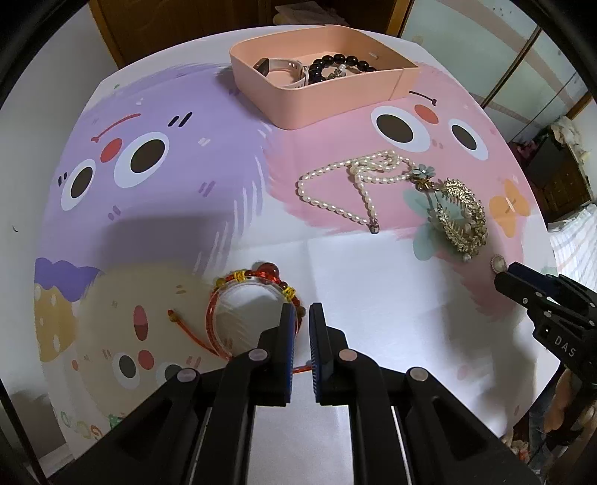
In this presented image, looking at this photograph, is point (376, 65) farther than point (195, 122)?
Yes

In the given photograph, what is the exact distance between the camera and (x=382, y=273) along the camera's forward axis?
151 mm

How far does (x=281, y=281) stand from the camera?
0.15 m

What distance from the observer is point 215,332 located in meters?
0.14

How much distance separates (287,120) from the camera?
0.556ft

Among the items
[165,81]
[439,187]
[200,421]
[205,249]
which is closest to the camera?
[200,421]

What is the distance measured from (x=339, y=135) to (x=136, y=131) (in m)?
0.21

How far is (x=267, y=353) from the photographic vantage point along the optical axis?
7.5 cm

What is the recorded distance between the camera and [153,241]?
0.15m

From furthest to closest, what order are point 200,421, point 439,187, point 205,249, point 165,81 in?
1. point 165,81
2. point 439,187
3. point 205,249
4. point 200,421

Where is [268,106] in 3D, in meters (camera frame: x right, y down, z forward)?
(-0.024, -0.125, 0.167)

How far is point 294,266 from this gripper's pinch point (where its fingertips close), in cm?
3.2

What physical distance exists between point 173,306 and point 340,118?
0.21 metres

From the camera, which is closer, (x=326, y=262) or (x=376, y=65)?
(x=326, y=262)

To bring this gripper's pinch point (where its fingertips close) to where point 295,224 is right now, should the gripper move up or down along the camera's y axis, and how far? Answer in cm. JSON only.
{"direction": "up", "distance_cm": 5.4}

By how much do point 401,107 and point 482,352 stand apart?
0.865 ft

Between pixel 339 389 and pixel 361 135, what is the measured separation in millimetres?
198

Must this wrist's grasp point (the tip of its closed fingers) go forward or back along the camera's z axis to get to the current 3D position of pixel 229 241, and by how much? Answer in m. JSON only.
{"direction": "forward", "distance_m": 0.022}

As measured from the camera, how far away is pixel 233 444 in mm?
39

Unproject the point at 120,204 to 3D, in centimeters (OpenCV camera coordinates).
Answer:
(-15.6, -4.3, 15.7)

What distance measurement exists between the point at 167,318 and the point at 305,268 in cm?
10.1

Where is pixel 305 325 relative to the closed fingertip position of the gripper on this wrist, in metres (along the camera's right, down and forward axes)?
(0.006, 0.010, 0.009)

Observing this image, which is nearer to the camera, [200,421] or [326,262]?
[200,421]

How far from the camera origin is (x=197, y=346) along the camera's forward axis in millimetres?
132

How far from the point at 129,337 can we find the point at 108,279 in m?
0.05

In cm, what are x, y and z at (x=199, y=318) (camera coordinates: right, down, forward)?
(-6.4, 4.2, 13.7)

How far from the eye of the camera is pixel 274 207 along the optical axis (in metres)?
0.16
